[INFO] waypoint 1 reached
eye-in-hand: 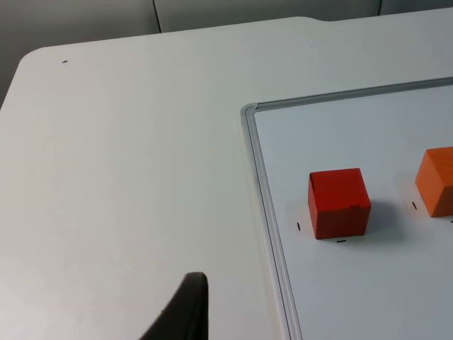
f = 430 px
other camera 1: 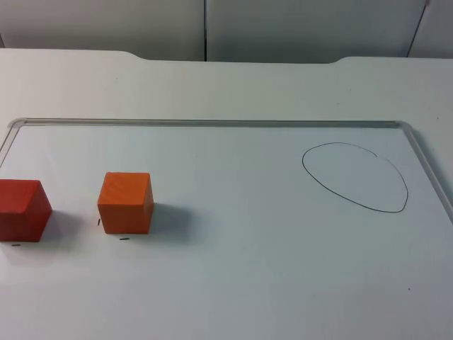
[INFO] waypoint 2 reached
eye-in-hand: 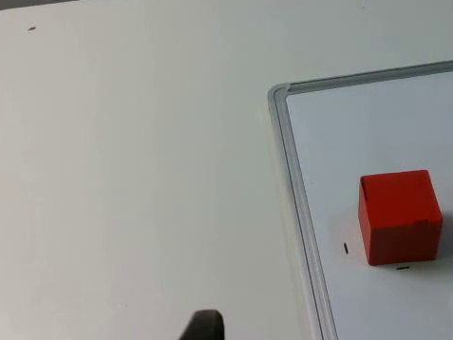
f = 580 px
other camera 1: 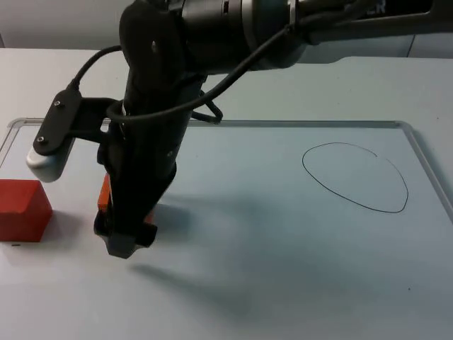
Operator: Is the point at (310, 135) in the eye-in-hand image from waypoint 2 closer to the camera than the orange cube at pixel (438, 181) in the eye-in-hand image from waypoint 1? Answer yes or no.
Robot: no
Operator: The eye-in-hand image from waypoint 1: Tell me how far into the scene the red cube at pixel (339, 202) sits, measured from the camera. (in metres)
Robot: 0.411 meters
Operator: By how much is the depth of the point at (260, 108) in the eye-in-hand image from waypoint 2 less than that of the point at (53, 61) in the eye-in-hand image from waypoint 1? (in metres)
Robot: 0.137 meters
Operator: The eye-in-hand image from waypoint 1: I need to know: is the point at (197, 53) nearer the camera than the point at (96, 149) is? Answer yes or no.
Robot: no
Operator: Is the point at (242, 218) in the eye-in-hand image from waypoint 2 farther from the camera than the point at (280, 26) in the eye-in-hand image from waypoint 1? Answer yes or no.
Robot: no
